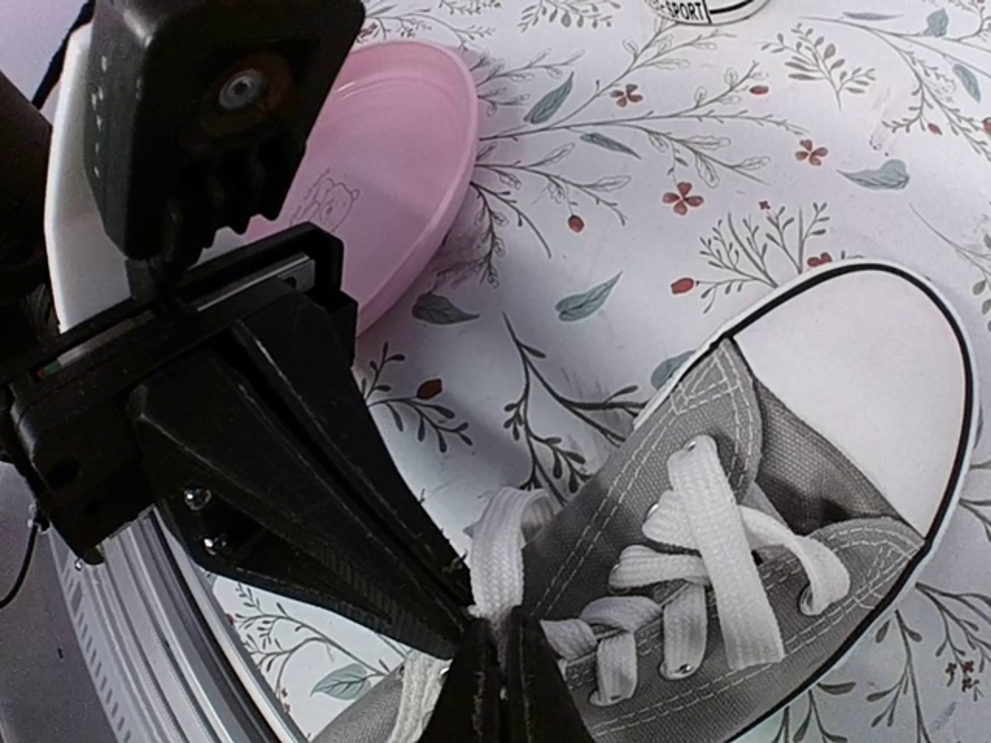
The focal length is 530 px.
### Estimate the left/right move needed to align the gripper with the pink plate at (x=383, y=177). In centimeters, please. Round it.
6 to the left

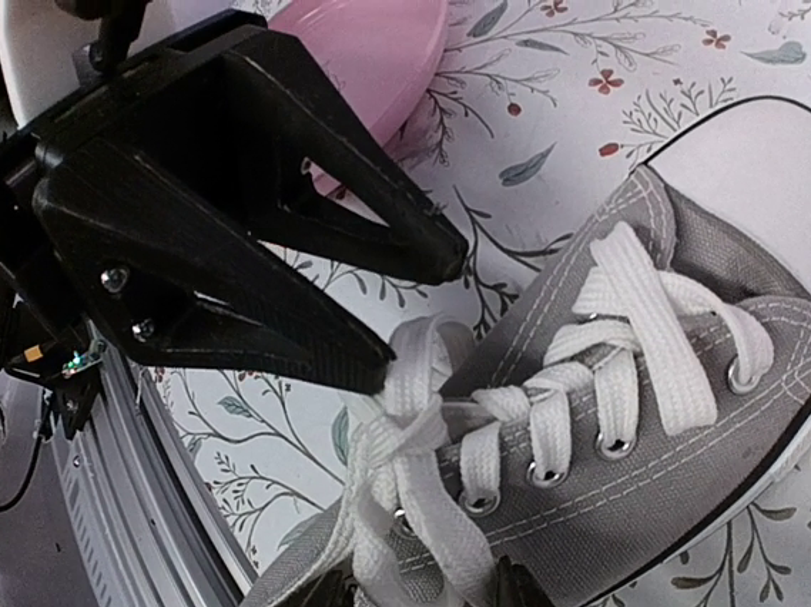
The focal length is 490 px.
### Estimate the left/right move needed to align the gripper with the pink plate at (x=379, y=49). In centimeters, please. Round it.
2 to the left

